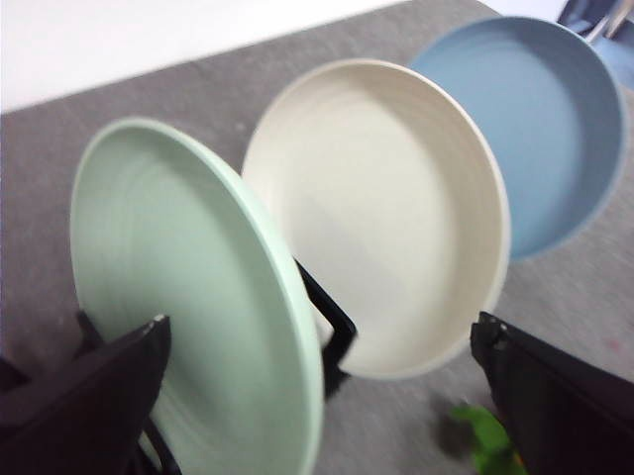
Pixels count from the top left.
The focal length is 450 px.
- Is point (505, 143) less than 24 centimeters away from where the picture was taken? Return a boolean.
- false
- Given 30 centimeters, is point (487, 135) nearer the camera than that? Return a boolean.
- false
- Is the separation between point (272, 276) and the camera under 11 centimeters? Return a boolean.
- false
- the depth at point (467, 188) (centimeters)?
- 26.2 centimeters
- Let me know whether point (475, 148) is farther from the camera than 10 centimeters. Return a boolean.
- true
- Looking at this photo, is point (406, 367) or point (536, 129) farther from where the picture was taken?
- point (536, 129)
